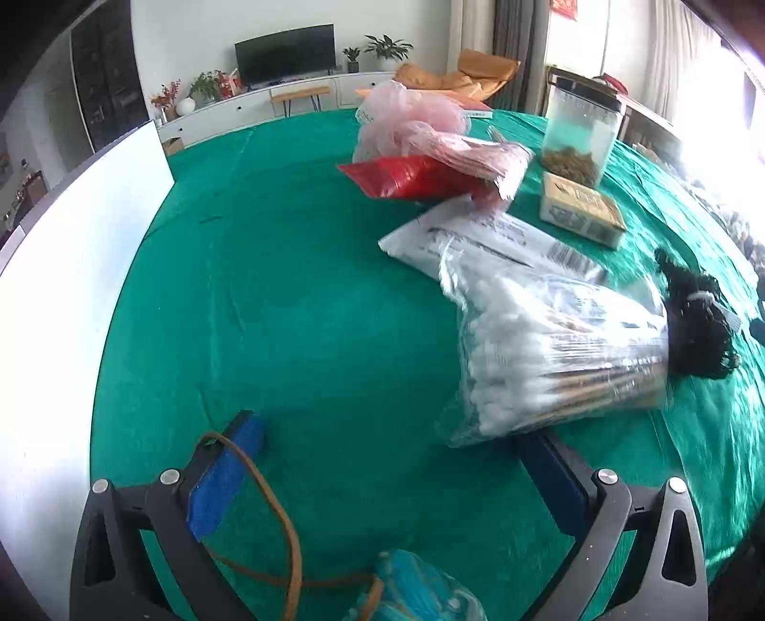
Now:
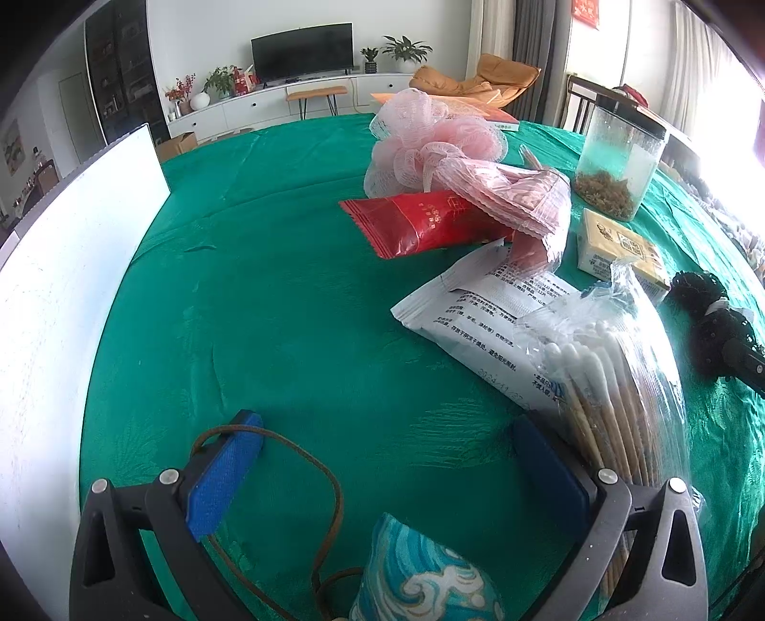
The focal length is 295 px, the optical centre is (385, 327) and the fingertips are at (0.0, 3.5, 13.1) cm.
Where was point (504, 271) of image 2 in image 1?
[469, 214]
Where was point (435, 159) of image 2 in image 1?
[410, 133]
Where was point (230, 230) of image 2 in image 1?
[239, 202]
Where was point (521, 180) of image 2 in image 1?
[482, 146]
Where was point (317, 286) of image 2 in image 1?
[318, 232]
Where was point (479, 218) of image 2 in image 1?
[446, 175]
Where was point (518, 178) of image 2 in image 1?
[480, 146]
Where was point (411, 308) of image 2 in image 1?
[395, 241]
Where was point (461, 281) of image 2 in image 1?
[434, 222]
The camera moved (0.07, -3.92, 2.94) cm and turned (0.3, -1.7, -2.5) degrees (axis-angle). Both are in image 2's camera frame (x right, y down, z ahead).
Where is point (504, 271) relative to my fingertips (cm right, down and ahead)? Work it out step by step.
Same point in image 1: (469, 214)
Lens distortion: too large to triangulate
Depth by eye ≈ 13.7 cm
Right of the camera ≈ 5.9 cm
Down from the camera ≈ -2.8 cm
From the fingertips = (right, down, depth) - fingertips = (5.9, -2.8, 13.7) - (0.0, 3.5, 13.1) = (5.9, -6.3, 0.6) cm
Between the fingers? no
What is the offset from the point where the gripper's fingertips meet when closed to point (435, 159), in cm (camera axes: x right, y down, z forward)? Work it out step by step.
Same point in image 1: (410, 133)
Lens distortion: too large to triangulate
Depth by eye ≈ 13.9 cm
Right of the camera ≈ 2.7 cm
Down from the camera ≈ -9.1 cm
From the fingertips = (right, down, depth) - fingertips = (2.7, -9.1, 13.9) - (0.0, 3.5, 13.1) = (2.7, -12.6, 0.8) cm
Between the fingers? no
